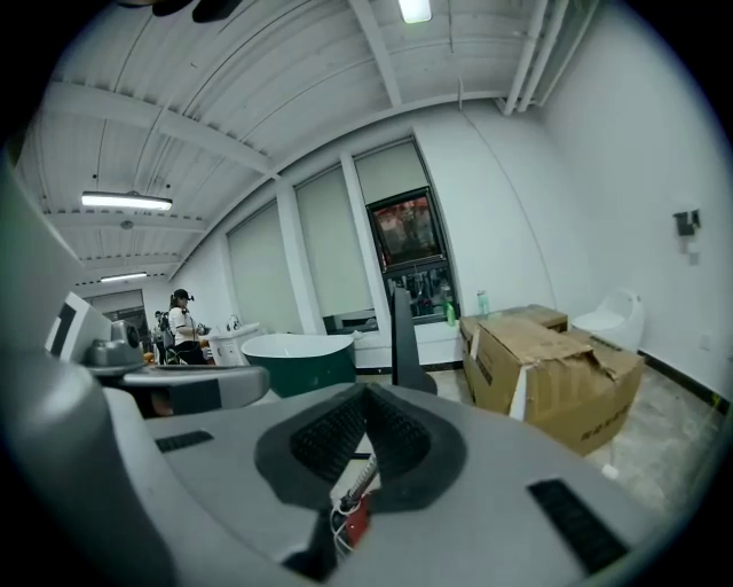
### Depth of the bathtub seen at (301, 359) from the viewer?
1.32 m

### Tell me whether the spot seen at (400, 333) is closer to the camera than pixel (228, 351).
Yes

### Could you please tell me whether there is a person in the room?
Yes, a person wearing a dark cap is standing on the left side of the room.

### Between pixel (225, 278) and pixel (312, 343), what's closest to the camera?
Pixel (312, 343)

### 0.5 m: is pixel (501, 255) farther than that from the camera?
Yes

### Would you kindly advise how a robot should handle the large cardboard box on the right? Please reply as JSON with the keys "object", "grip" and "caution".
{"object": "large cardboard box", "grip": "support it from underneath or hold opposite sides with even pressure", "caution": "avoid pulling on the creased, torn-looking top, and check the weight before lifting"}

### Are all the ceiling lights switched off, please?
No, they are lit.

